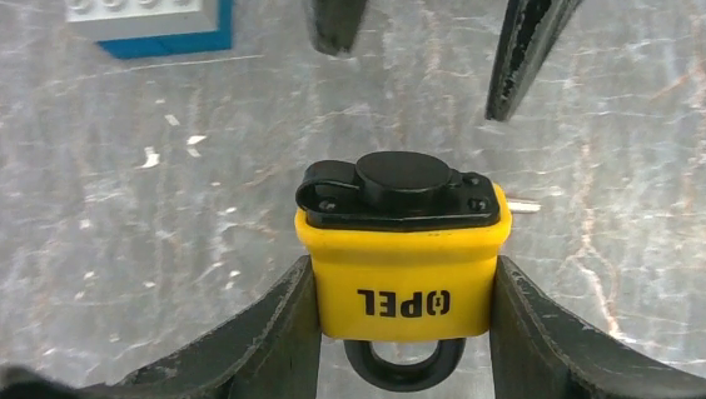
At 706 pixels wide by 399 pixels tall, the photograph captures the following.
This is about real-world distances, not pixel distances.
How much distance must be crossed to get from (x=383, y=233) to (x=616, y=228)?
0.164m

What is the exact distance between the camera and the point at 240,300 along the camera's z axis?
265mm

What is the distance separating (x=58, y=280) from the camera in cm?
28.6

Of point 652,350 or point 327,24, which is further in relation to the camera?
point 652,350

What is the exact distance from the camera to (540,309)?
0.101 meters

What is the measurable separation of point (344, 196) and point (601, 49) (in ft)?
0.638

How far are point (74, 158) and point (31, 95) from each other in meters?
0.046

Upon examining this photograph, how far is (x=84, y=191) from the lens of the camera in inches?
11.54

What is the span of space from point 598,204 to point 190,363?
21.0 centimetres

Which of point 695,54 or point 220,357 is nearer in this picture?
point 220,357

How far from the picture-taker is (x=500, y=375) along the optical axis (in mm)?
119

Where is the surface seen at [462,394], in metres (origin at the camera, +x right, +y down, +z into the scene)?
(0.049, 0.087, 0.237)

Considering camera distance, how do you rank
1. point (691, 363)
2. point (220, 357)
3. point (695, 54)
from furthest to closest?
point (695, 54)
point (691, 363)
point (220, 357)

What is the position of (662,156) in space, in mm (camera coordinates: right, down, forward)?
(145, -20, 238)

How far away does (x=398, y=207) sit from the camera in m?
0.119

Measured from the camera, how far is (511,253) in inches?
9.61

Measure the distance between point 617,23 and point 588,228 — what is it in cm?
10.4

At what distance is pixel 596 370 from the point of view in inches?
2.85

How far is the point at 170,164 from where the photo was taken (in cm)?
28.7

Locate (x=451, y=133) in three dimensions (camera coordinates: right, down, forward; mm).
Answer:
(48, -32, 261)

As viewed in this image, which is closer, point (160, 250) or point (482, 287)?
point (482, 287)

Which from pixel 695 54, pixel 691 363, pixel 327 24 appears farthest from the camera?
pixel 695 54

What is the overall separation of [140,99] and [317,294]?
211mm
